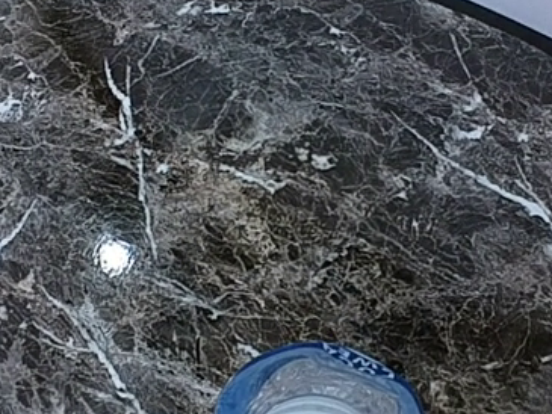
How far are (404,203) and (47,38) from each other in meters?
0.325

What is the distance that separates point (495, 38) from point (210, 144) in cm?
23.3

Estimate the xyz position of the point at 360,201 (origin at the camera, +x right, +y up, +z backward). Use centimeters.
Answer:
(5.4, 0.3, -33.0)

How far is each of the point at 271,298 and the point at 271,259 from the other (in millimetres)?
25

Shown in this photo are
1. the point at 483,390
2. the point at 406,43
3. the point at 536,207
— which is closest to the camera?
the point at 483,390

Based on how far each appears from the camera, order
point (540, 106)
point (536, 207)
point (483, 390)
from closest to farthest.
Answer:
point (483, 390)
point (536, 207)
point (540, 106)

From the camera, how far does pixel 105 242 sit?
0.336 metres

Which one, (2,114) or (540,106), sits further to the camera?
(2,114)

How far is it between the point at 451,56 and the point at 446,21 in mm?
35

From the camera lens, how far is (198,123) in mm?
360

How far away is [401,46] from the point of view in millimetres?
368

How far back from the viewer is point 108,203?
346mm

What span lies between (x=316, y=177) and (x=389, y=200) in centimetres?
5.0

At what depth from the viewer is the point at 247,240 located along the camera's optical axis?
12.92 inches

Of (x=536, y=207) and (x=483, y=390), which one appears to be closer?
(x=483, y=390)

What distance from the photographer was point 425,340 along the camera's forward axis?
0.297m

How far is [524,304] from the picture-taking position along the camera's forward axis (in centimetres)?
29.7

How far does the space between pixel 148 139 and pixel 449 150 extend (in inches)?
8.26

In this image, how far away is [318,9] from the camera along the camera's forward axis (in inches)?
15.19

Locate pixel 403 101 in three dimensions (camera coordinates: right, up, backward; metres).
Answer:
(0.089, 0.074, -0.352)

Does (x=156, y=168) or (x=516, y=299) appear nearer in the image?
(x=516, y=299)

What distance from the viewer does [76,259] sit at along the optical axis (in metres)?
0.334

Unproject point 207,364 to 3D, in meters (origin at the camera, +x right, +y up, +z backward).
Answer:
(-0.042, -0.096, -0.304)
